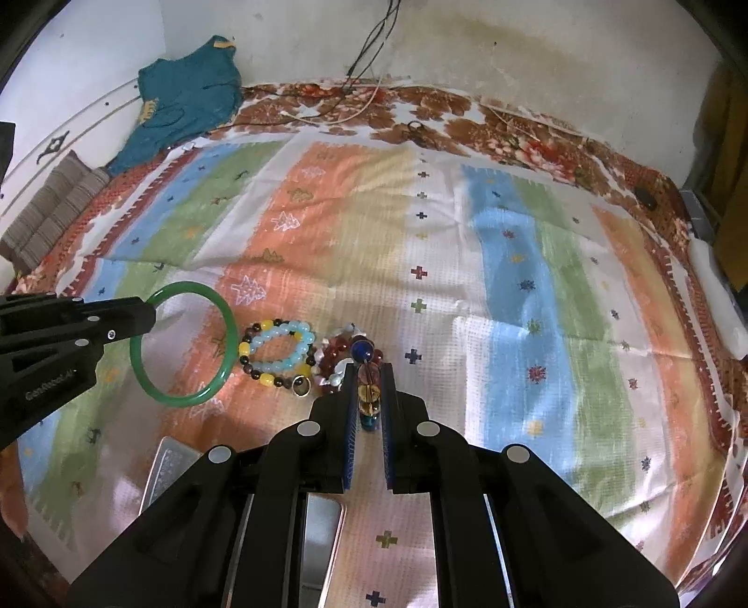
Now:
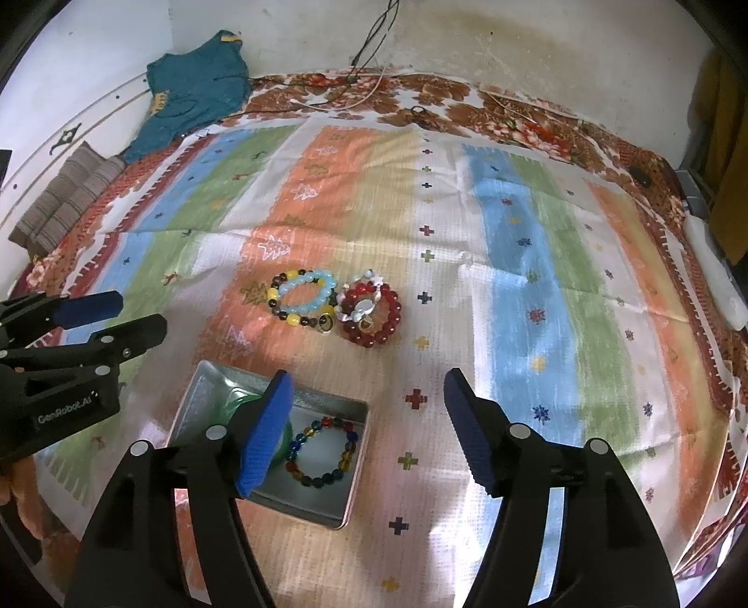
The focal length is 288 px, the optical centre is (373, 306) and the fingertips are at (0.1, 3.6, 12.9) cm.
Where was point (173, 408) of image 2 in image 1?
[145, 468]
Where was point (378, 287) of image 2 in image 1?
[361, 344]
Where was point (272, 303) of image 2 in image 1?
[243, 360]
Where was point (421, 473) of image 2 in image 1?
[400, 552]
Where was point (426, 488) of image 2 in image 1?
[405, 567]
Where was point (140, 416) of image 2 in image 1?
[114, 471]
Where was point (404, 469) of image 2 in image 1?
[382, 547]
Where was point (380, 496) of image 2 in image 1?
[358, 570]
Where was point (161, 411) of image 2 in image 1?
[134, 469]
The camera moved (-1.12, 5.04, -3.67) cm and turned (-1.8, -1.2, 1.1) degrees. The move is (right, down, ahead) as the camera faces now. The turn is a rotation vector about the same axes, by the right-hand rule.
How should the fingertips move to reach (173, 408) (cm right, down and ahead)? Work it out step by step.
Same point in image 1: (145, 468)
Lens distortion: too large to triangulate
Estimated depth ≈ 22.3 cm
Right of the camera ≈ -20.0 cm
Down from the camera ≈ 10.2 cm
Offset = (right, down, depth) - fingertips = (-20.0, 10.2, 22.3) - (0.1, 3.6, 12.9) = (-20.1, 6.6, 9.4) cm
Between the fingers? no
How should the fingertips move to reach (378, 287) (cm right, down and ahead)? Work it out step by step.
Same point in image 1: (361, 344)
Lens distortion: small
Without the rotation = (361, 344) rotated by (1.8, 1.2, -1.1) degrees = (368, 335)
Parallax in y = 335 - 287 = 48 px
Pixels from centre = 335 - 306 = 29 px
Depth = (focal length · move down - pixels from centre · move ahead) / parallax = (288 · 5.04 - 29 · (-3.67)) / 48 = (1451.52 - (-106.43)) / 48 = 1557.95 / 48 = 32.5 cm
Right of the camera = (x - centre x) · depth / focal length = (378 - 373) · 32.5 / 288 = 0.6 cm
Down from the camera = (y - centre y) · depth / focal length = (287 - 306) · 32.5 / 288 = -2.1 cm
Offset = (right, down, depth) - fingertips = (0.6, -2.1, 32.5) - (0.1, 3.6, 12.9) = (0.5, -5.7, 19.6) cm
Between the fingers? no
